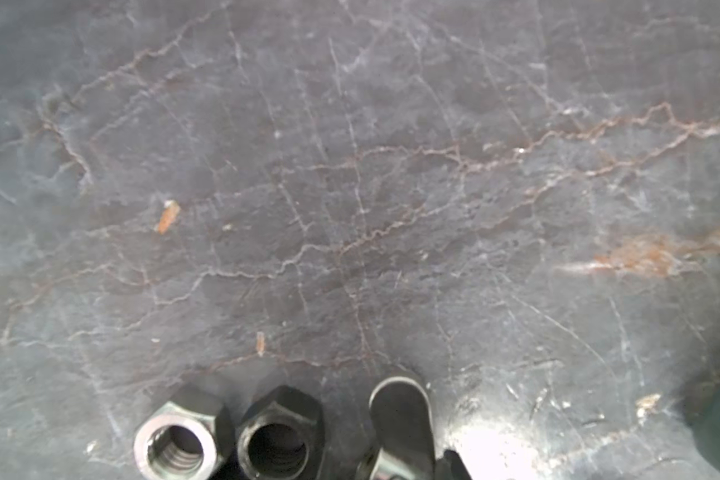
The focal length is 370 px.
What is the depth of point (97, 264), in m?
0.098
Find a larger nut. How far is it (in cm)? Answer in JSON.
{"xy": [185, 443], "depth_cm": 10.3}
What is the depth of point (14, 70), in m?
0.091
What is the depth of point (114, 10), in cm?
8.9
